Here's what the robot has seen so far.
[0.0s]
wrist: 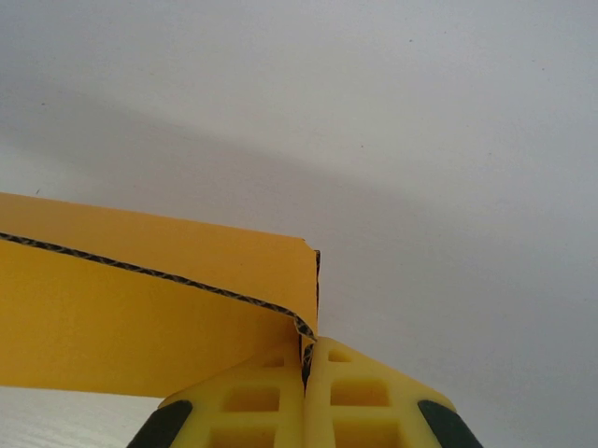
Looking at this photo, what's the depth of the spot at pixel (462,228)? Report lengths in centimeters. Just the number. 22.3
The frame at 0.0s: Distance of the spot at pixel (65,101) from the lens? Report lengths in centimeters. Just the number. 22.0
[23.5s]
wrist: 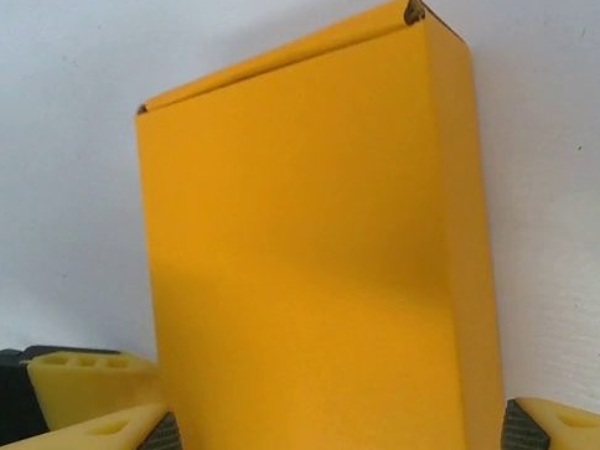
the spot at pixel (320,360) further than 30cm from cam No
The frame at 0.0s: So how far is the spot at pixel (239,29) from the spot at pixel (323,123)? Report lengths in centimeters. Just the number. 8.9
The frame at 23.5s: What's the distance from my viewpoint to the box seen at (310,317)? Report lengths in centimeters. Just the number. 13.5
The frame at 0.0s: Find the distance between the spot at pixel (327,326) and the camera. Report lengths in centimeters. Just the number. 19.9
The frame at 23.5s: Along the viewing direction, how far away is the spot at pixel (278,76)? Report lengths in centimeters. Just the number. 13.9
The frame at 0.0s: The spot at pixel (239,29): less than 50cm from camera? Yes
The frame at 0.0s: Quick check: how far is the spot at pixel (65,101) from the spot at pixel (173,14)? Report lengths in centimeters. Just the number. 9.1
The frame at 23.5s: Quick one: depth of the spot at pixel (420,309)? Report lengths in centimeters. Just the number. 11.6
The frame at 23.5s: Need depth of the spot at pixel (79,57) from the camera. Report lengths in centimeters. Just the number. 26.9
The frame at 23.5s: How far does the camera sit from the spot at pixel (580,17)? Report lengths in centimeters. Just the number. 12.8
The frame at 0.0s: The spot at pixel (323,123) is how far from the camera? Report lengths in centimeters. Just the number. 23.3
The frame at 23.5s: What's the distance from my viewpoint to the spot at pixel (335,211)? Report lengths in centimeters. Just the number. 12.9
